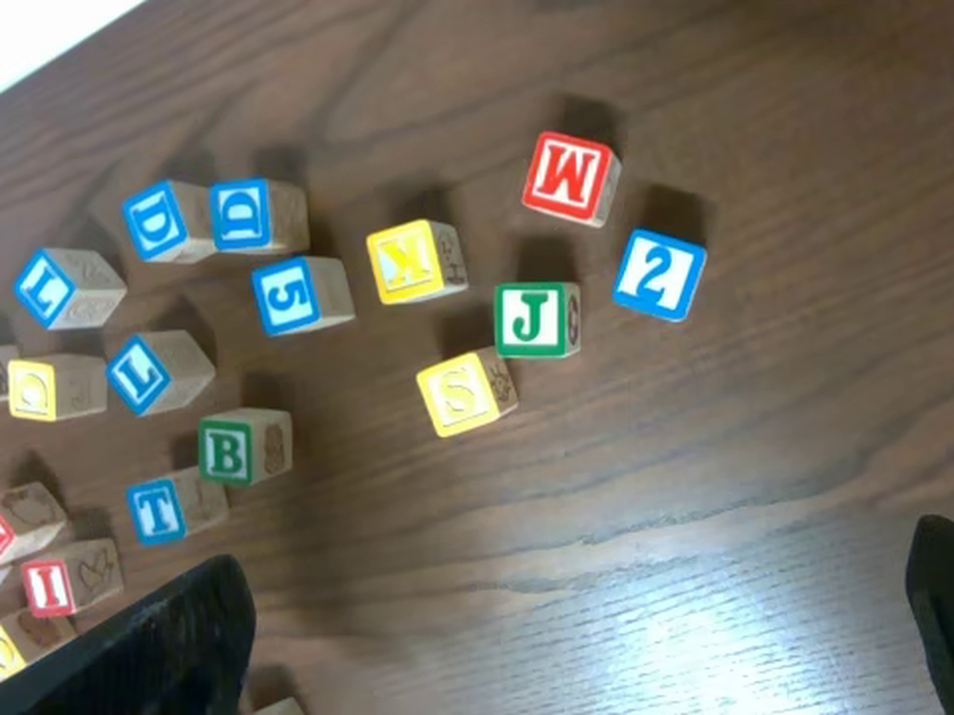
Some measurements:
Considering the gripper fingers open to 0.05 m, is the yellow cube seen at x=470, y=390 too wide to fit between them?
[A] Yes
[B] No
B
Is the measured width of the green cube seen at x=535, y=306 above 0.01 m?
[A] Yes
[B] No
A
